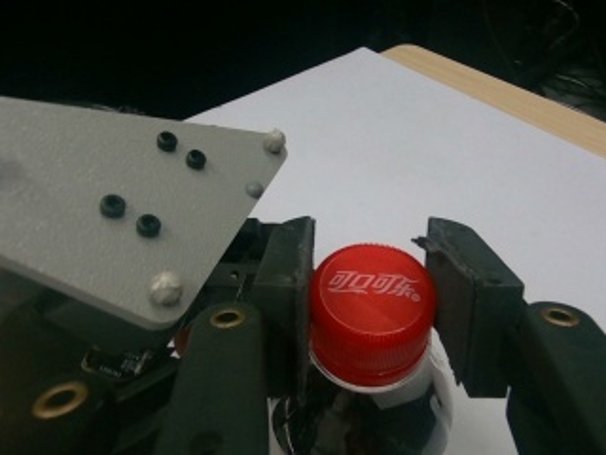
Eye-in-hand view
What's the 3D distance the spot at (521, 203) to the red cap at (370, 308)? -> 31.8 cm
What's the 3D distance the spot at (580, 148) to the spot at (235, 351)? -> 45.7 cm
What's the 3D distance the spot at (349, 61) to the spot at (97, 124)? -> 56.5 cm
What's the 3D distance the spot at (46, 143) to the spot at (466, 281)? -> 8.4 cm
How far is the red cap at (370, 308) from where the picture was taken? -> 10.2 cm
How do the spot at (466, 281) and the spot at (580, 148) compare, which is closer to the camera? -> the spot at (466, 281)
